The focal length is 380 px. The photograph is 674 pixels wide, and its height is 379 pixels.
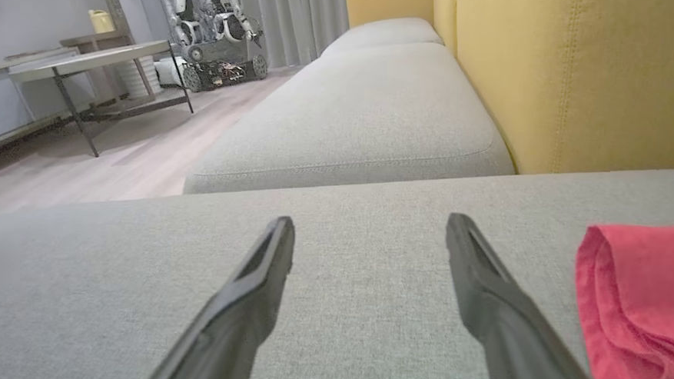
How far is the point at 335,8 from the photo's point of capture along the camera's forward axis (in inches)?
138.53

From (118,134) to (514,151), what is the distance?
7.968 ft

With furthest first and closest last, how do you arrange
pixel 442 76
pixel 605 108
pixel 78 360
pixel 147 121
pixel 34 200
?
pixel 147 121 > pixel 34 200 > pixel 442 76 > pixel 605 108 > pixel 78 360

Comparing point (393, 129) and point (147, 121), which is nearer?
point (393, 129)

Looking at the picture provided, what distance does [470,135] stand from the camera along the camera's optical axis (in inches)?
23.28

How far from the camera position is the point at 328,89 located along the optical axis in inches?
34.89

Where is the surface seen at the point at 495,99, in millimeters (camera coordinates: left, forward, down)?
(-308, 718, -175)

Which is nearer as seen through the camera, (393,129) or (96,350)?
(96,350)

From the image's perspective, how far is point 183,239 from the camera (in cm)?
36.6

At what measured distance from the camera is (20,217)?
1.706ft

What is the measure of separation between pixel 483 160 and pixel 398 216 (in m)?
0.286

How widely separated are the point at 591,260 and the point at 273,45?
389.5 cm

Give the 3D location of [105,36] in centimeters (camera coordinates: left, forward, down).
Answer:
(165.3, 281.9, -109.6)

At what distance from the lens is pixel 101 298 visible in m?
0.301

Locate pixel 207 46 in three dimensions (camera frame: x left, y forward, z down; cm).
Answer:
(109.1, 329.7, -120.6)

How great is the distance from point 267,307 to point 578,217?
0.296 m

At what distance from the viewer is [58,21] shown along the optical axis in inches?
112.04

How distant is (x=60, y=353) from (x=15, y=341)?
4.9 cm

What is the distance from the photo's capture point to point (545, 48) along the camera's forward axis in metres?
0.462

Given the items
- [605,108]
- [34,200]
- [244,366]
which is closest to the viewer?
[244,366]

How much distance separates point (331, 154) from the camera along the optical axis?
1.979 ft

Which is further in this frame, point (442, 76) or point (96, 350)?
point (442, 76)

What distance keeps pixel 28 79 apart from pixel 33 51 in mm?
929
